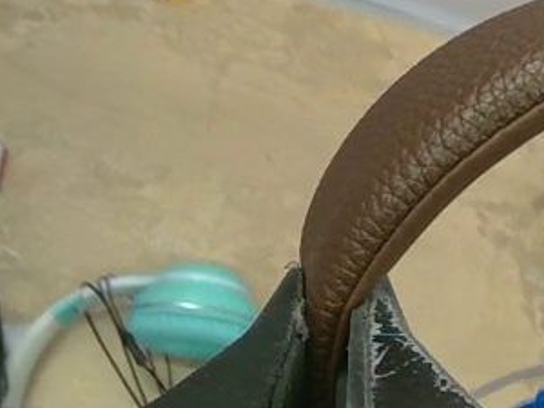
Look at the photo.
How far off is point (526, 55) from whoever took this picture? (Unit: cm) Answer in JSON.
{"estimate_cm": 10.6}

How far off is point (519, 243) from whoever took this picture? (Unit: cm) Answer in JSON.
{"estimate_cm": 68.0}

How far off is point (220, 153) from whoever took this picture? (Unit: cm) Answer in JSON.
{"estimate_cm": 67.7}

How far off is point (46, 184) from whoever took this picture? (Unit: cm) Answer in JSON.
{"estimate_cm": 64.3}

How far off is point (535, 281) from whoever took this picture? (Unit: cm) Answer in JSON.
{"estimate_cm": 66.4}

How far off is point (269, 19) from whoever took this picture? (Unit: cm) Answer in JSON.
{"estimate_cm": 75.1}

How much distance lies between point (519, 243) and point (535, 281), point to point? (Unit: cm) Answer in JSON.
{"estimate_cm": 3.7}

